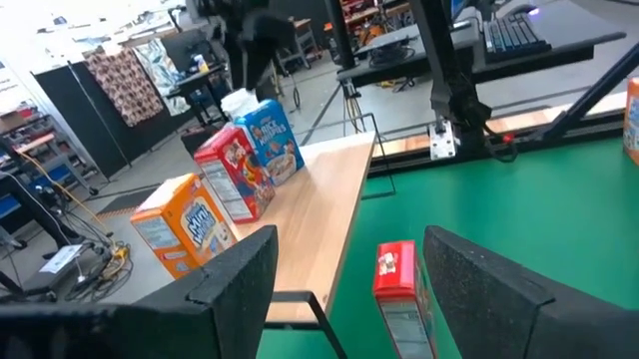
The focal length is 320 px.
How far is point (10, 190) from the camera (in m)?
2.667
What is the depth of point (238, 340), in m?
0.072
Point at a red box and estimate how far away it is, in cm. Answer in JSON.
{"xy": [225, 158], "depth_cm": 43.0}
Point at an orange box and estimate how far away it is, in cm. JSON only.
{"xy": [178, 222], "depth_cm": 31.8}
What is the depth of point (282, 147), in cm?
55.1
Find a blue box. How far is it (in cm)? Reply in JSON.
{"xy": [265, 125], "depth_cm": 52.1}
